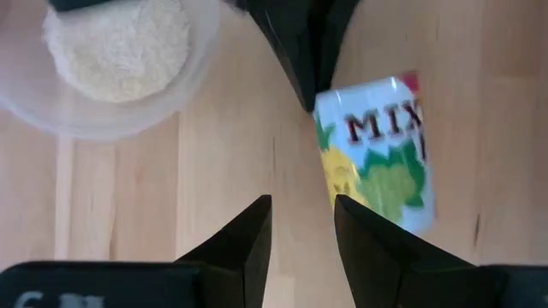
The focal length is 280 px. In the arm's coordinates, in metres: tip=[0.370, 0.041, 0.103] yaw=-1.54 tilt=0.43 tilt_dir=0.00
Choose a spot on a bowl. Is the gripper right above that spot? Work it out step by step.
Bowl: at (38, 97)
Where the gripper would land: (288, 192)
Offset right in the picture ≈ -0.191 m
Offset up in the picture ≈ 0.074 m
Picture right, in the arm's axes = (cos(yaw), sin(yaw)) = (cos(-1.54), sin(-1.54)) = (0.031, -1.000)
Picture up, in the arm's axes = (-sin(yaw), cos(yaw)) = (1.000, 0.031)
Move = offset right × picture right + offset up × picture up = -0.191 × (0.031, -1.000) + 0.074 × (1.000, 0.031) = (0.068, 0.193) m
Target = tip + move = (0.370, 0.041) + (0.068, 0.193) = (0.438, 0.234) m
Length of the move = √(0.068² + 0.193²) = 0.205 m
Lined up (within 0.02 m)? 0.205 ≥ 0.02, so no
